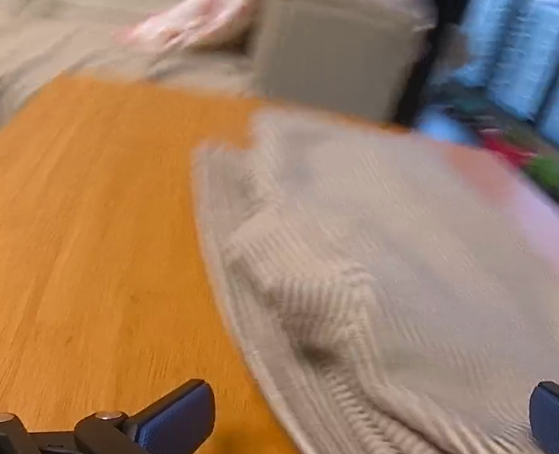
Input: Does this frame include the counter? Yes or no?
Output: Yes.
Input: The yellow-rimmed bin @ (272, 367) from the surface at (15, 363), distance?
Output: I don't see a yellow-rimmed bin.
